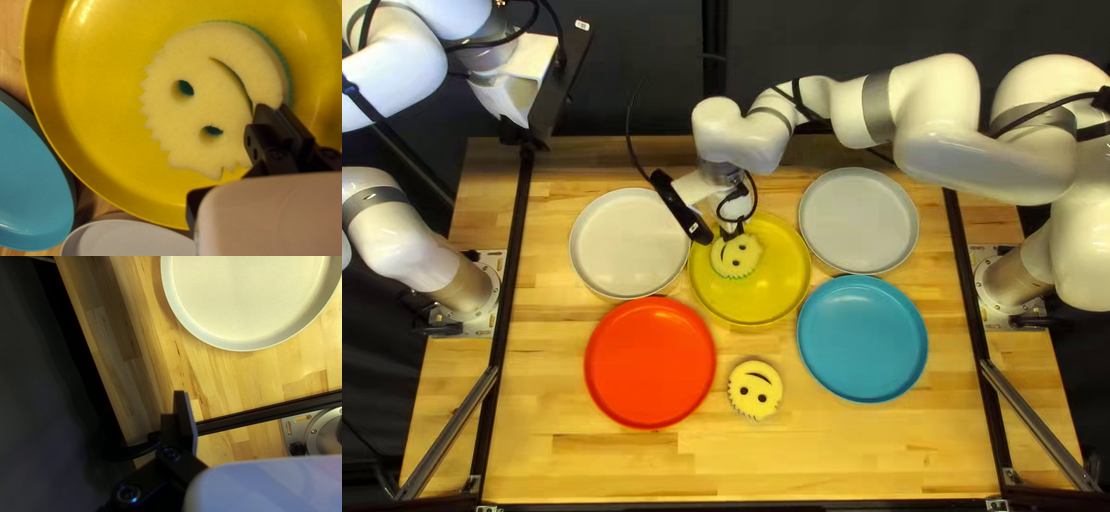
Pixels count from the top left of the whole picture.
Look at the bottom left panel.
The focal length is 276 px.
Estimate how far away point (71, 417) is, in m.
0.570
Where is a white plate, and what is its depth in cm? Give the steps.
Location: (245, 298)
Edges: (169, 303), (326, 303)
Span in the image = 326 - 169 = 157 px
Actual span: about 22.9 cm
Distance = focal length * actual span / span in the image = 276 * 22.9 / 157 = 40.3 cm
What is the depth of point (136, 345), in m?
0.460
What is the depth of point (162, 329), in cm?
44.7
